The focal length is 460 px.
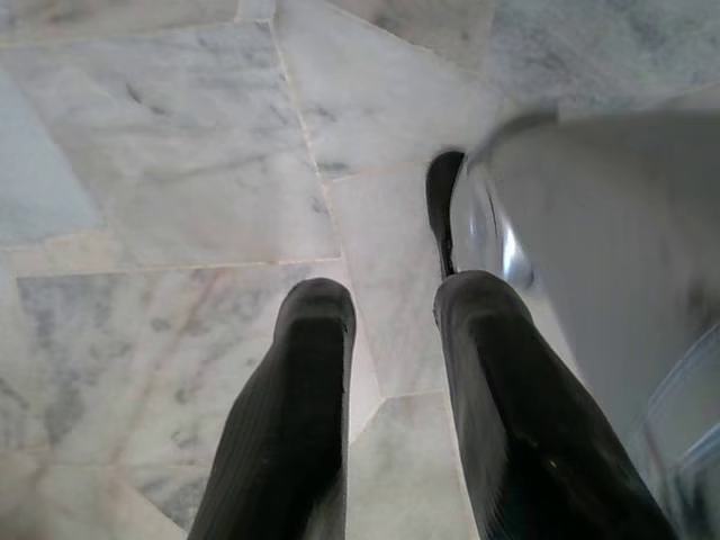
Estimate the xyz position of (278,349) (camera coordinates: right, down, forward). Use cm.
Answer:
(-1.4, 1.3, 7.6)

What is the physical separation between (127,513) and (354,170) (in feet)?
2.261

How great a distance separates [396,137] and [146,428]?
1.932 feet

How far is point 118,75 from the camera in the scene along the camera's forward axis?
0.612m

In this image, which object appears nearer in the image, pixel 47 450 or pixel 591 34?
pixel 591 34

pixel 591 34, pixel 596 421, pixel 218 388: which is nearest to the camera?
pixel 596 421

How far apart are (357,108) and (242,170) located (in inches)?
6.91

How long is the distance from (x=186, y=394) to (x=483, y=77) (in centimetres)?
62.0

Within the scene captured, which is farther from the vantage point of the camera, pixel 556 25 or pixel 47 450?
pixel 47 450

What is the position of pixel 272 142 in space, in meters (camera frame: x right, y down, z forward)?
(-0.122, -0.170, 0.607)

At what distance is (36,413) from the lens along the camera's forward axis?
0.740 m

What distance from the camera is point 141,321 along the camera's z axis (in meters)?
0.684

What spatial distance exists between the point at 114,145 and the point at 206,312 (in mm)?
266

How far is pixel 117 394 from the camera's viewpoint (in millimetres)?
715

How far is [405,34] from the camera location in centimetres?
56.6

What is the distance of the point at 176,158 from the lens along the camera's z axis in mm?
627

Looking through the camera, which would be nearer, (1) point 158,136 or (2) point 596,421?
(2) point 596,421

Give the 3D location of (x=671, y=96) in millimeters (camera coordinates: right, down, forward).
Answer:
(376, -213, 557)

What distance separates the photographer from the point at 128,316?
685mm

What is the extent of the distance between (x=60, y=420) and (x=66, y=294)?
0.218 metres

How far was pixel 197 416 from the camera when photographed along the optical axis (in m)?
0.708

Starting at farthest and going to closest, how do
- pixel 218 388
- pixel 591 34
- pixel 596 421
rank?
pixel 218 388, pixel 591 34, pixel 596 421

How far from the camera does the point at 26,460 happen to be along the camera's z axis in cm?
76.7
